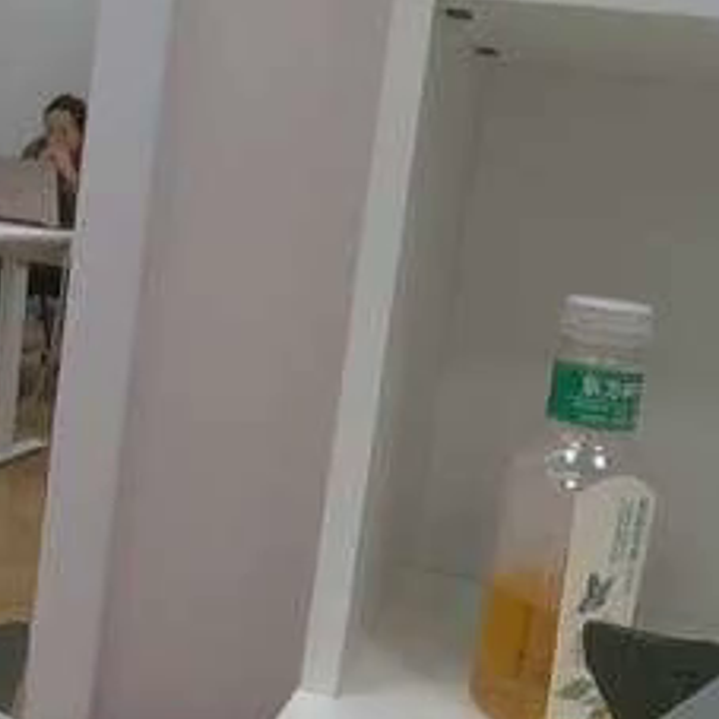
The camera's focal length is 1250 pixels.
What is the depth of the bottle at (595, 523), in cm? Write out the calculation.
Real size ≈ 6.5 cm
Edges: (503, 506), (646, 533)
Apparent size = √((646 - 503)² + (533 - 506)²) = 146 px
Depth = focal length × real size / apparent size = 1250 × 6.5 / 146 = 55.7 cm
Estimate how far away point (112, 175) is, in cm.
85.0
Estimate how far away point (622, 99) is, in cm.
75.0
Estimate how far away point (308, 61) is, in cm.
81.7
